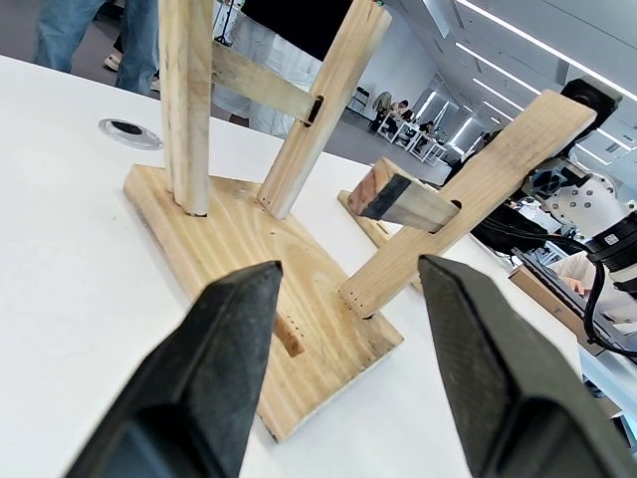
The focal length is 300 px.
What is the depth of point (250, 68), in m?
0.21
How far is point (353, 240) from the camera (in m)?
0.45
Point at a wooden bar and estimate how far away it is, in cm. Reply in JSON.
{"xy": [551, 121], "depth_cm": 21.1}
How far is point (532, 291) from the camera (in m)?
0.76
